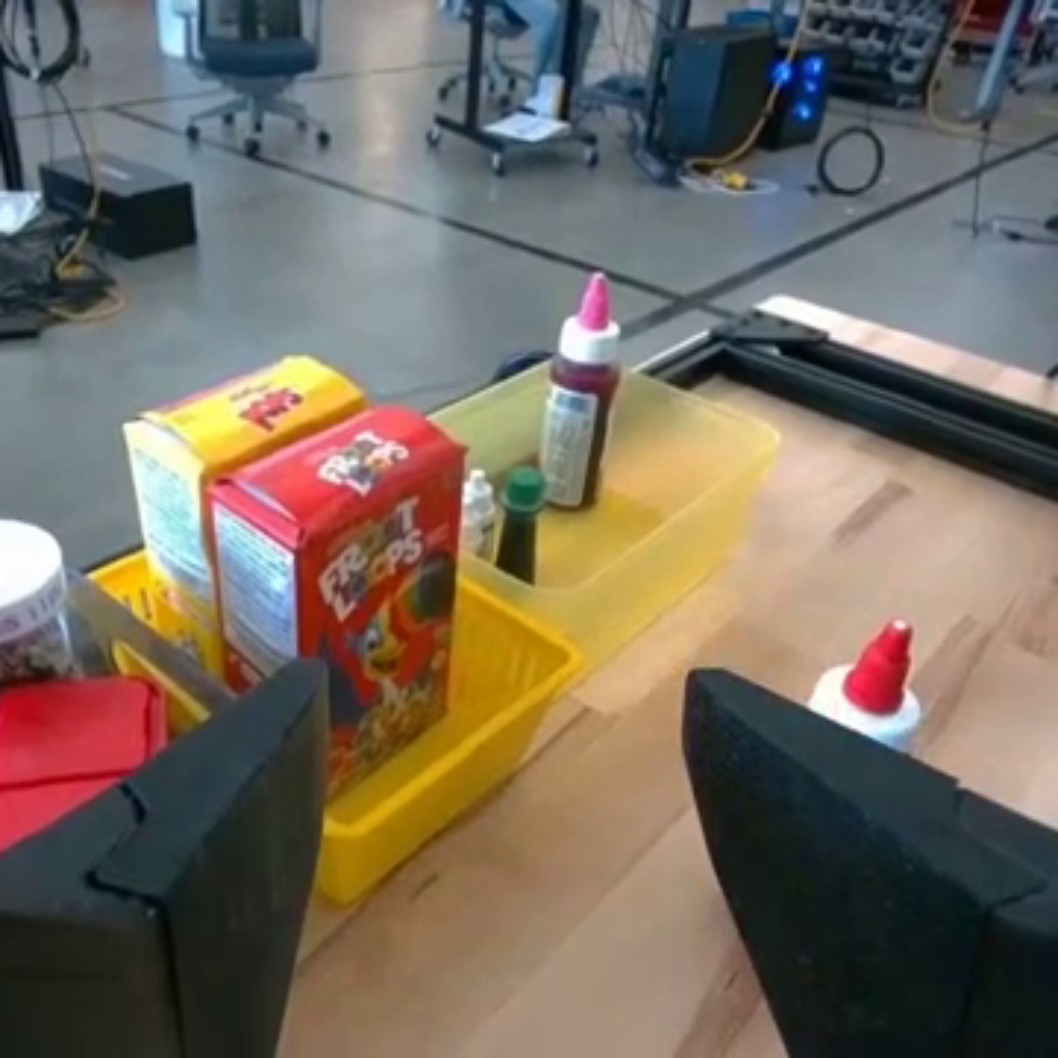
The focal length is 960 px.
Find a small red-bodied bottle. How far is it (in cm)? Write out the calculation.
Pixel: (580, 395)
Edges: (567, 507), (597, 274)
Span in the image = √((597 - 567)² + (507 - 274)²) = 235 px
Actual span ≈ 11.7 cm
Distance = focal length · actual span / span in the image = 960 · 11.7 / 235 = 47.8 cm
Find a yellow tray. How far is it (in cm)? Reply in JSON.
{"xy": [521, 662], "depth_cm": 33.8}
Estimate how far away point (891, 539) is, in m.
0.491
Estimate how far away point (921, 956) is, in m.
0.064
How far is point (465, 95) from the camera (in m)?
4.639
